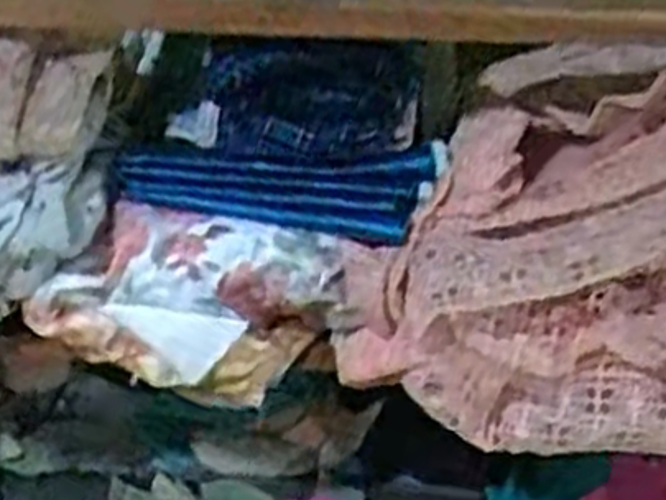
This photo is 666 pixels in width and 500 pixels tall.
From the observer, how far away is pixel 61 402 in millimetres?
1077

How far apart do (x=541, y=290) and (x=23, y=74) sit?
317mm

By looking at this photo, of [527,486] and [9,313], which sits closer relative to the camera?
[9,313]

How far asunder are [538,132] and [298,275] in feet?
0.559

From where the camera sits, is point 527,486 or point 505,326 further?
point 527,486

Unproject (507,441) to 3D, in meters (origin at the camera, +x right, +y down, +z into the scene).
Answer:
(0.104, 0.115, 0.700)

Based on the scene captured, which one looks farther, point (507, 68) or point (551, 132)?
point (507, 68)

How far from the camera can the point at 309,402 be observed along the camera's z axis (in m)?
1.098

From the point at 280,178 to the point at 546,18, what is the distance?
184mm

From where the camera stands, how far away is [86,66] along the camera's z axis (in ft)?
2.210

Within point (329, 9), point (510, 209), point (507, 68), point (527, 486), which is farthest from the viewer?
point (527, 486)

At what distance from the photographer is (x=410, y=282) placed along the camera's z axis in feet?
2.296

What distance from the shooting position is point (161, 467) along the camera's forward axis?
100.1 centimetres

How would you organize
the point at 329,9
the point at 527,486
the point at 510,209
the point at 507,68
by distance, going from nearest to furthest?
the point at 329,9
the point at 510,209
the point at 507,68
the point at 527,486

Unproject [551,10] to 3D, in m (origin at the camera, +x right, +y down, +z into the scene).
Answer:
(0.115, -0.126, 0.638)

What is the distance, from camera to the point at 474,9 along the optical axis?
2.119 ft

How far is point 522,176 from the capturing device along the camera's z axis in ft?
2.371

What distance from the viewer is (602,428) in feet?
2.251

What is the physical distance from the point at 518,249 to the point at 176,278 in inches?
8.14

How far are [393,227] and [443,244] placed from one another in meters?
0.033

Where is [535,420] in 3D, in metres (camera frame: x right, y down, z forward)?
(0.119, 0.101, 0.693)

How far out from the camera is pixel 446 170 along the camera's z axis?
28.43 inches

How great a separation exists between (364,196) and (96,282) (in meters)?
0.173
